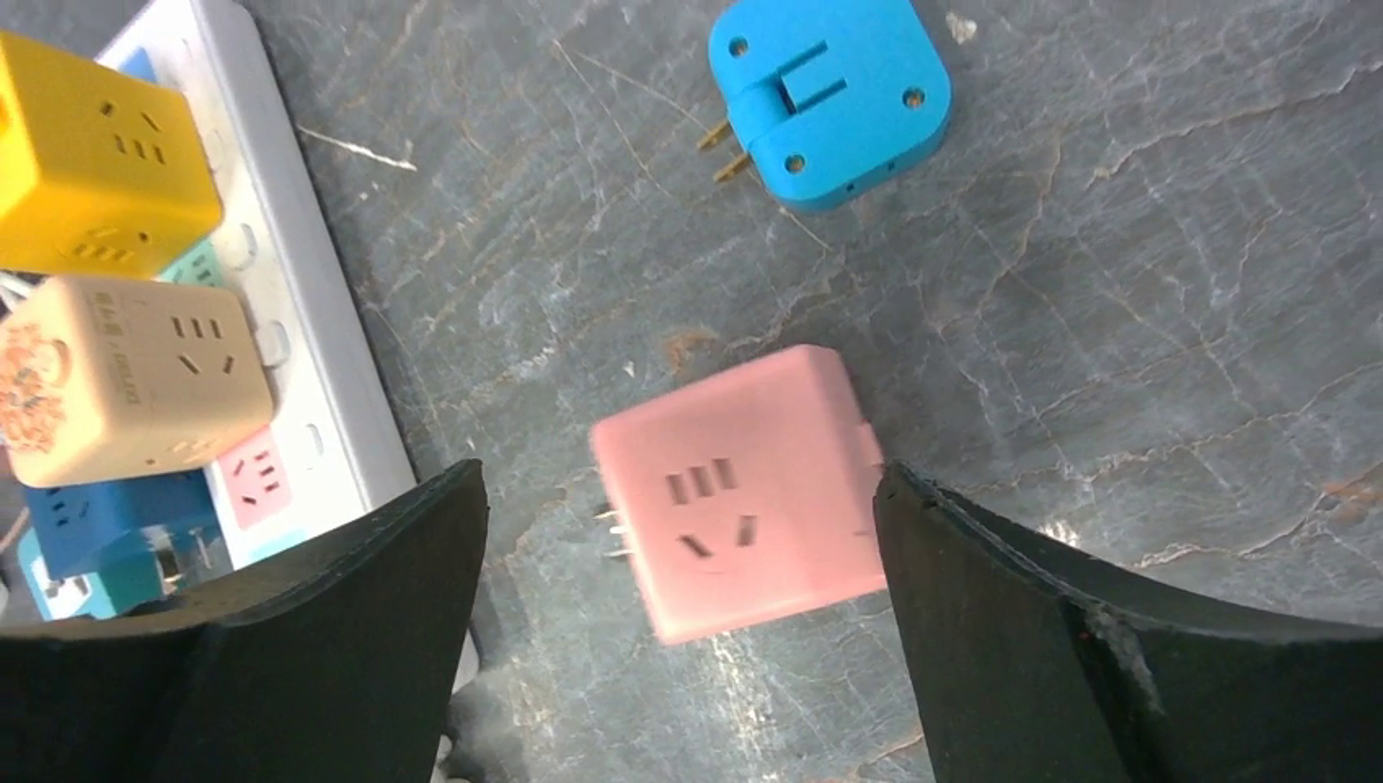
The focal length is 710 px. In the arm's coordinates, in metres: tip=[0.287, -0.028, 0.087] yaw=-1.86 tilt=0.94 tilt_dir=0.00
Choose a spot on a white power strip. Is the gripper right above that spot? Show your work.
White power strip: pixel (343, 460)
Where the gripper would land: (712, 463)
Error right in the image ≈ -0.151 m
Error up in the image ≈ -0.006 m
Image right, in the arm's axes = (cos(yaw), sin(yaw)) = (cos(-1.86), sin(-1.86)) = (-0.285, -0.958)
Image up, in the arm's axes = (-sin(yaw), cos(yaw)) = (0.958, -0.285)
Move = error right · image right + error up · image up = -0.151 · (-0.285, -0.958) + (-0.006) · (0.958, -0.285) = (0.037, 0.146) m
New position = tip + move = (0.287, -0.028) + (0.037, 0.146) = (0.324, 0.118) m
Length of the move = √(0.037² + 0.146²) = 0.151 m
Lined up (within 0.02 m)? 0.151 ≥ 0.02, so no
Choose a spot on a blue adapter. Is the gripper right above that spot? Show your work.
Blue adapter: pixel (827, 69)
Where the gripper would land: (712, 463)
Error right in the image ≈ 0.020 m
Error up in the image ≈ 0.108 m
Image right, in the arm's axes = (cos(yaw), sin(yaw)) = (cos(-1.86), sin(-1.86)) = (-0.285, -0.958)
Image up, in the arm's axes = (-sin(yaw), cos(yaw)) = (0.958, -0.285)
Move = error right · image right + error up · image up = 0.020 · (-0.285, -0.958) + 0.108 · (0.958, -0.285) = (0.098, -0.050) m
New position = tip + move = (0.287, -0.028) + (0.098, -0.050) = (0.385, -0.078) m
Length of the move = √(0.098² + (-0.050)²) = 0.110 m
Lined up (within 0.02 m)? 0.110 ≥ 0.02, so no
